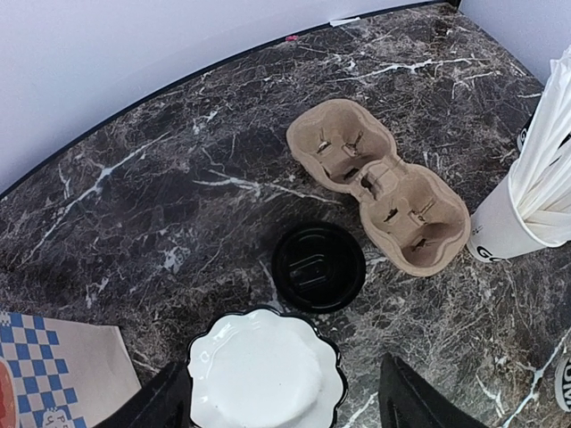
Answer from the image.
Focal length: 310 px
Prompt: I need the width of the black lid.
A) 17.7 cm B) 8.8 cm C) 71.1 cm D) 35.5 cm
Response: B)

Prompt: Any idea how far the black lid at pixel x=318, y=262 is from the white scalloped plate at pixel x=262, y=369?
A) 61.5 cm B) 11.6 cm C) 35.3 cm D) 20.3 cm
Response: B)

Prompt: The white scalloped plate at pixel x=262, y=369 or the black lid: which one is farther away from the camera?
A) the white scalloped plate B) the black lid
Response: B)

